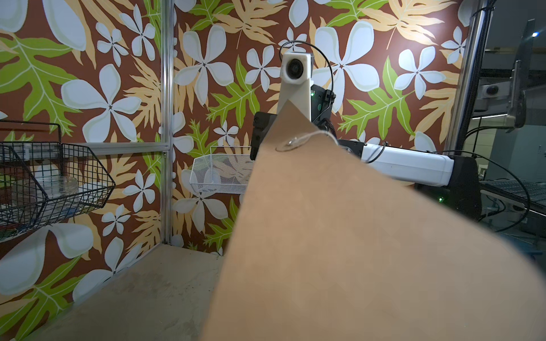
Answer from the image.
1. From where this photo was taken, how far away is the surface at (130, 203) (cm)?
66 centimeters.
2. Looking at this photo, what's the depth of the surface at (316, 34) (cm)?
63 centimeters.
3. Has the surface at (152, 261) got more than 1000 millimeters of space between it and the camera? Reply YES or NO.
NO.
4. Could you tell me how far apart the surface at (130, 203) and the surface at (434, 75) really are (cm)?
106 centimeters.
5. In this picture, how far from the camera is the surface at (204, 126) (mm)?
755 millimeters.
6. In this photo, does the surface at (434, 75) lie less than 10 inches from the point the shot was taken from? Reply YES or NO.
NO.
